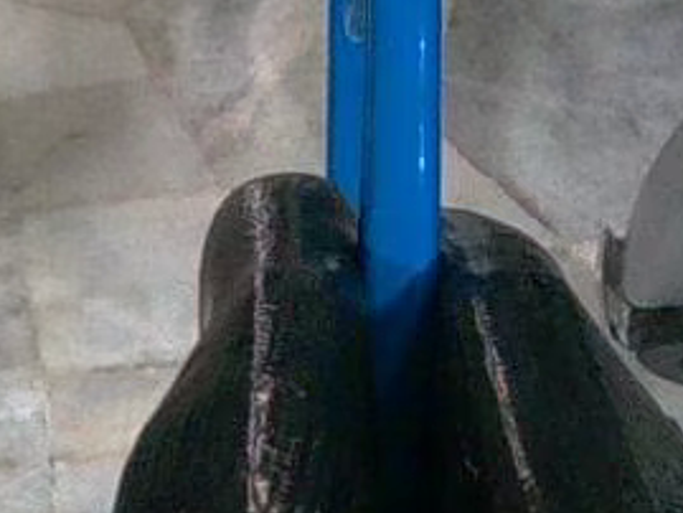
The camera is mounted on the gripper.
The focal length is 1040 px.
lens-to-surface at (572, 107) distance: 89.4 cm.
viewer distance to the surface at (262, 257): 7.6 cm.
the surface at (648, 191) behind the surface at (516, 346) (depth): 32.7 cm.
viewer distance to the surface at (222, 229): 8.3 cm.
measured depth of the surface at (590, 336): 7.4 cm.
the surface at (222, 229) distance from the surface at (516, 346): 2.6 cm.
